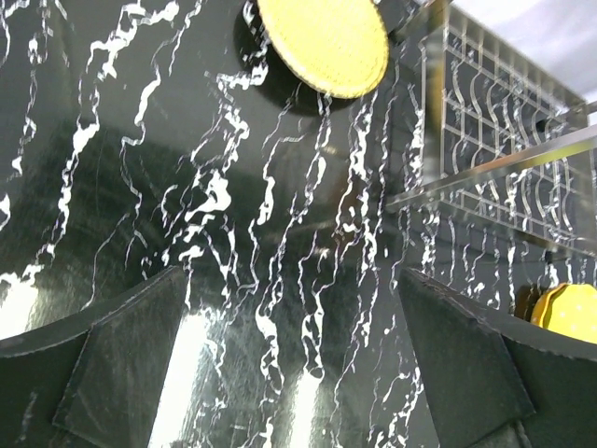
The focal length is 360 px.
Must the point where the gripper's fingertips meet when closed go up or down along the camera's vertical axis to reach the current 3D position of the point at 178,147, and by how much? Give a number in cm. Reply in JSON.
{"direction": "up", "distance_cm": 9.6}

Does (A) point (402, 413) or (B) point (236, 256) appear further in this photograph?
(A) point (402, 413)

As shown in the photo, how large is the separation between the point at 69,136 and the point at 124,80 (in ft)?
0.242

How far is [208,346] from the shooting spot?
335mm

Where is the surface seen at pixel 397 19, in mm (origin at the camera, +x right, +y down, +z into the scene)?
(146, -311, 539)

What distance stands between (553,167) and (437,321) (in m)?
0.747

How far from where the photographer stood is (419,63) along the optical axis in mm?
546

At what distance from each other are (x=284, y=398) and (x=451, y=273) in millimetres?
289

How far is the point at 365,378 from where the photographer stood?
412mm

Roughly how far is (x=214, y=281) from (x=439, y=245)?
32.0cm

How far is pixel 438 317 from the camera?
0.109 metres

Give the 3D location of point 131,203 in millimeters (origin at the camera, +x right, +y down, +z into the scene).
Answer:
(-150, -22, 322)

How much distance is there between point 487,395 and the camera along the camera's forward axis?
0.082 meters

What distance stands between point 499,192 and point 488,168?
293 millimetres

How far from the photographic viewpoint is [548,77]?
0.591m

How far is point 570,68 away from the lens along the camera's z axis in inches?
24.83

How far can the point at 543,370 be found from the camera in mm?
64

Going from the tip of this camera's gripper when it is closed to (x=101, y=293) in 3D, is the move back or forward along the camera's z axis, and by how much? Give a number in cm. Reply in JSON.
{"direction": "forward", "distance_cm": 15.0}

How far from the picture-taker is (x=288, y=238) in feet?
1.287

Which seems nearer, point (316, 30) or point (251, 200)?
point (251, 200)

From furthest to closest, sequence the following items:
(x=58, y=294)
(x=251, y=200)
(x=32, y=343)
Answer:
(x=251, y=200), (x=58, y=294), (x=32, y=343)

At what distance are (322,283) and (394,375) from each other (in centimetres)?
14.8

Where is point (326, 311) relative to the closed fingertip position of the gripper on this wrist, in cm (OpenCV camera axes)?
(3.1, 7.3, 25.2)

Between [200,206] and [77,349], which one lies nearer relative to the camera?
[77,349]

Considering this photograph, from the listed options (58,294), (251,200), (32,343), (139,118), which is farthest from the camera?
(251,200)

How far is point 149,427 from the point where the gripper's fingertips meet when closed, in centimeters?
7.2

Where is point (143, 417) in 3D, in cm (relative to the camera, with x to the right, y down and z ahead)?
(-4.6, 5.5, 10.5)
